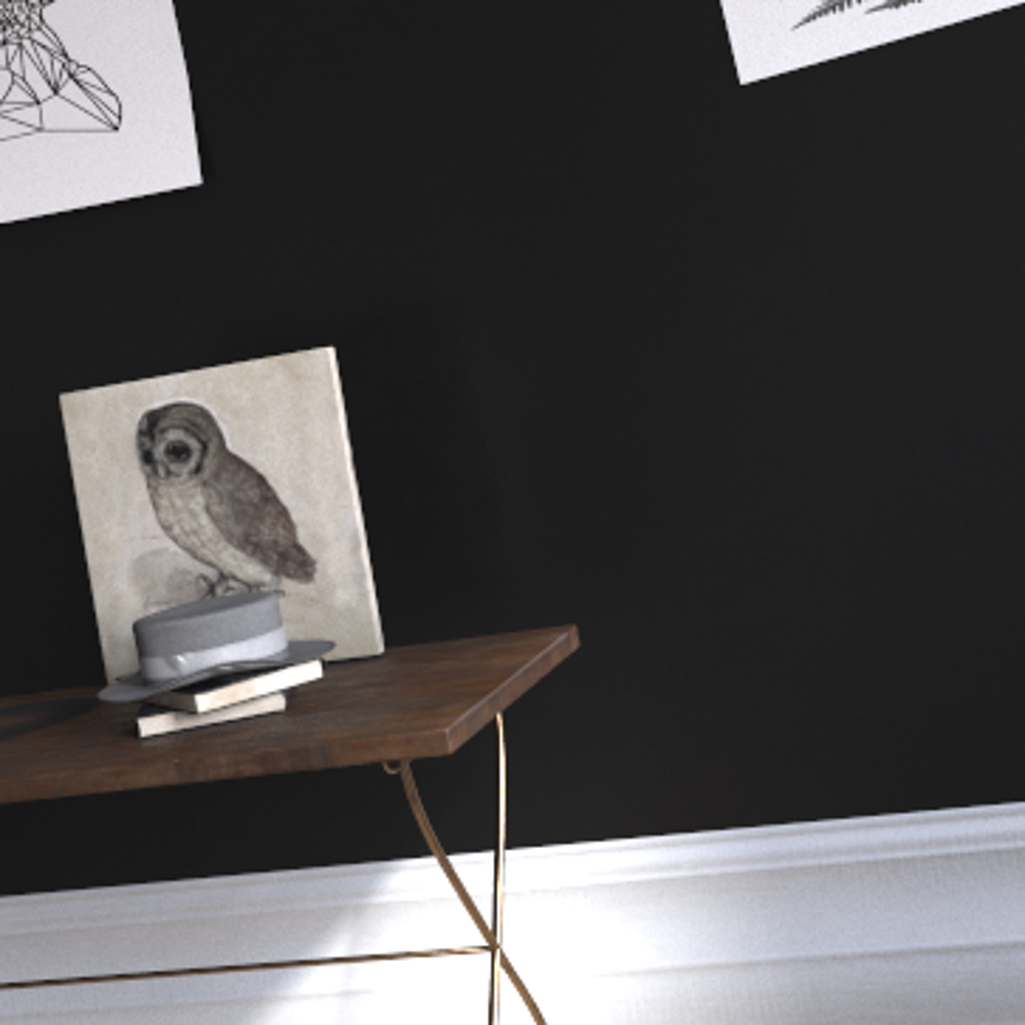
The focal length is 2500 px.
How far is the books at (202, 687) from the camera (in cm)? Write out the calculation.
Opposite edges: (101, 701), (323, 667)
True span ≈ 30.4 cm
Span in pixels = √((323 - 101)² + (701 - 667)²) = 225 px
Distance = focal length · true span / span in pixels = 2500 · 30.4 / 225 = 337.8 cm
